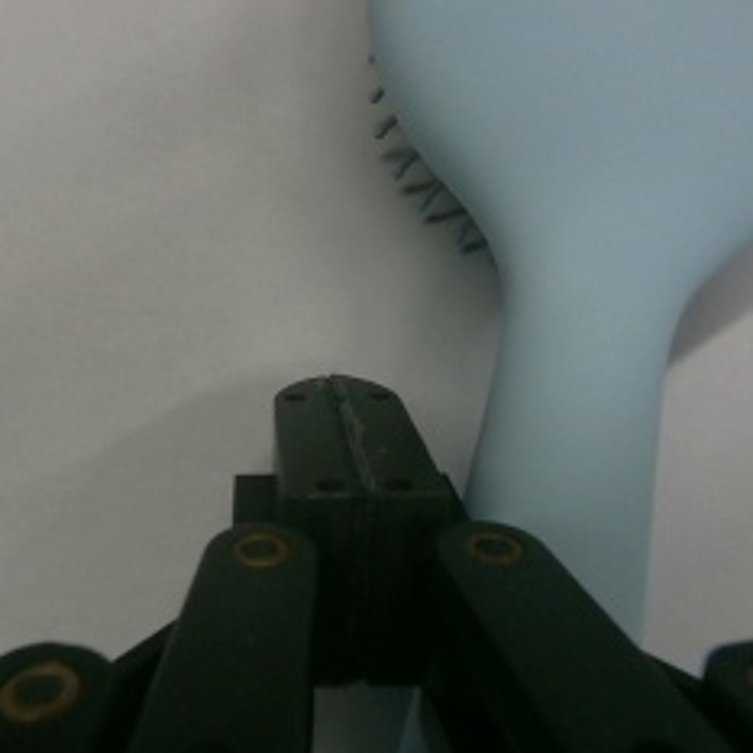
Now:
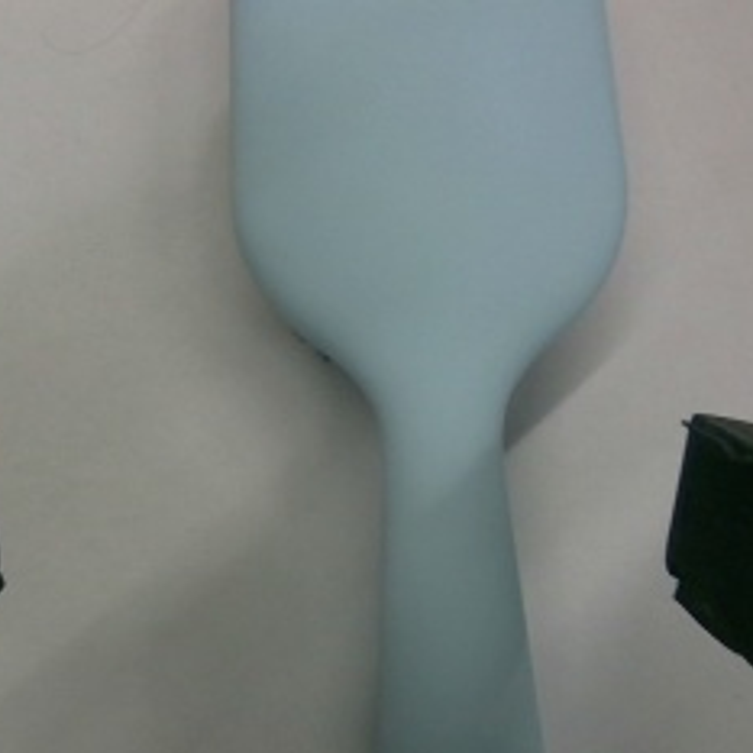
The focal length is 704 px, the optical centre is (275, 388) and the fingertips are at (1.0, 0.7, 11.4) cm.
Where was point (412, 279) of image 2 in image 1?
[602, 129]
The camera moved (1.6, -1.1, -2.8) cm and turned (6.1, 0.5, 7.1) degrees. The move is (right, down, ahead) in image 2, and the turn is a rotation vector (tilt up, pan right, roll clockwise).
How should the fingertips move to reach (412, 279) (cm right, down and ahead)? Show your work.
Same point in image 1: (602, 129)
Lens distortion: small
Corrected for the turn = (602, 129) rotated by (-6.1, -0.5, -7.1) degrees = (555, 176)
Shift in x = 555 - 412 = 143 px
Pixels from centre = 555 - 275 = 280 px
Depth = (focal length * move right - pixels from centre * move ahead) / shift = (704 * 1.6 - 280 * (-2.8)) / 143 = (1126.4 - (-784)) / 143 = 1910.4 / 143 = 13.4 cm
Right of the camera = (x - centre x) * depth / focal length = (412 - 275) * 13.4 / 704 = 2.6 cm
Down from the camera = (y - centre y) * depth / focal length = (279 - 388) * 13.4 / 704 = -2.1 cm
Offset = (right, down, depth) - fingertips = (2.6, -2.1, 13.4) - (1.0, 0.7, 11.4) = (1.6, -2.8, 2.0) cm
Between the fingers? no
